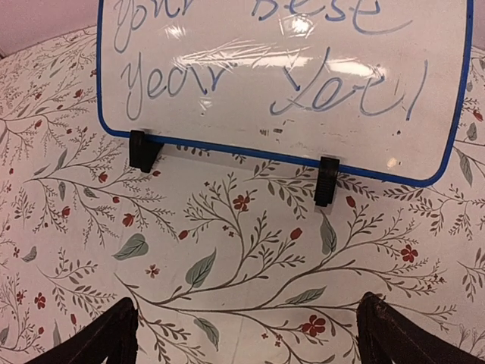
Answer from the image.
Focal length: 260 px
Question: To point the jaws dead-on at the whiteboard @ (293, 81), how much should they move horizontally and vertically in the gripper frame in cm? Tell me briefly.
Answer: Roughly 3.2 centimetres to the right and 7.8 centimetres up.

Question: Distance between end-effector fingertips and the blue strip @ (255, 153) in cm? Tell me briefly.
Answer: 11.9 centimetres.

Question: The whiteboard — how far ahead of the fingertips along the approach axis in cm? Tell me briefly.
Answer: About 11.1 centimetres, forward only.

